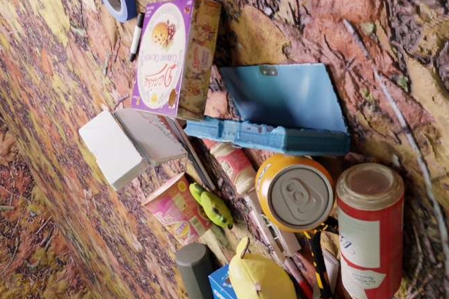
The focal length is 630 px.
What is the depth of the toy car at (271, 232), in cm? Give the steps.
Endpoints: (252, 190), (289, 256)
Real span ≈ 10.9 cm
Apparent span = √((289 - 252)² + (256 - 190)²) = 76 px
Distance = focal length × real span / apparent span = 630 × 10.9 / 76 = 90.4 cm
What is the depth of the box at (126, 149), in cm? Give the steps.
Endpoints: (95, 160), (165, 119)
Real span ≈ 13.3 cm
Apparent span = √((165 - 95)² + (160 - 119)²) = 81 px
Distance = focal length × real span / apparent span = 630 × 13.3 / 81 = 103.4 cm
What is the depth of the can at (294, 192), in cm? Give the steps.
Endpoints: (256, 191), (334, 192)
Real span ≈ 8.7 cm
Apparent span = √((334 - 256)² + (192 - 191)²) = 78 px
Distance = focal length × real span / apparent span = 630 × 8.7 / 78 = 70.3 cm
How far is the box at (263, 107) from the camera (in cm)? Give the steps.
Endpoints: (185, 126), (348, 130)
Real span ≈ 19.1 cm
Apparent span = √((348 - 185)² + (130 - 126)²) = 163 px
Distance = focal length × real span / apparent span = 630 × 19.1 / 163 = 73.8 cm
